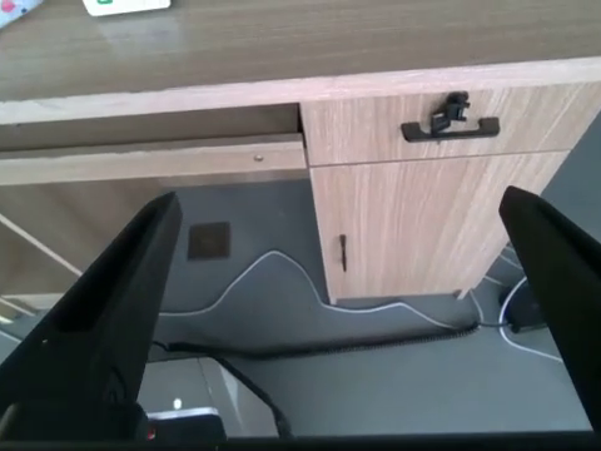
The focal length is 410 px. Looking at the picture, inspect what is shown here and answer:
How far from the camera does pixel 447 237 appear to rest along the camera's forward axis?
0.683 meters

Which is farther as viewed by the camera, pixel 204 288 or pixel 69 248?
pixel 204 288

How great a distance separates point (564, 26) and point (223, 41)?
32.6 cm

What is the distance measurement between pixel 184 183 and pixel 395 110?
842mm

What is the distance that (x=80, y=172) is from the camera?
531 millimetres

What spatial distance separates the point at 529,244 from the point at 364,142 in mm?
388

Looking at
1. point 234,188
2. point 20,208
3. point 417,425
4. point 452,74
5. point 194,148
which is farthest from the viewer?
point 234,188

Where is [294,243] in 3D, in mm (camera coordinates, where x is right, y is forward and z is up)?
(-12, 1053, -47)

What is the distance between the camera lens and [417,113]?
437 mm

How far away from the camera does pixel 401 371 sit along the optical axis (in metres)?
0.939

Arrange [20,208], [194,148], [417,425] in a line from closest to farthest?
[194,148]
[20,208]
[417,425]

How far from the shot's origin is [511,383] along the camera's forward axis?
2.963 feet

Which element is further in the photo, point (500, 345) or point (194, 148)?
point (500, 345)

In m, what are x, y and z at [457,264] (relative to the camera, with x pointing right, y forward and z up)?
(0.302, 0.782, -0.076)

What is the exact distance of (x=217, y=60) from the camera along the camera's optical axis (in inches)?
15.73

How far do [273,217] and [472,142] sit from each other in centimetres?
67.7

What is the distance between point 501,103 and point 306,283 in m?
0.667

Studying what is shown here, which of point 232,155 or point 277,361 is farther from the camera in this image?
point 277,361

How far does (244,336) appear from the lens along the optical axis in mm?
956

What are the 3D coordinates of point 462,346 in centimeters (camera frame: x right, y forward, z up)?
(38.0, 95.3, -28.3)

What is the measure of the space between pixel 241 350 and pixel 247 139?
0.605m

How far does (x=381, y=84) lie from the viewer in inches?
15.38

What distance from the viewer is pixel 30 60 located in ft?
1.394
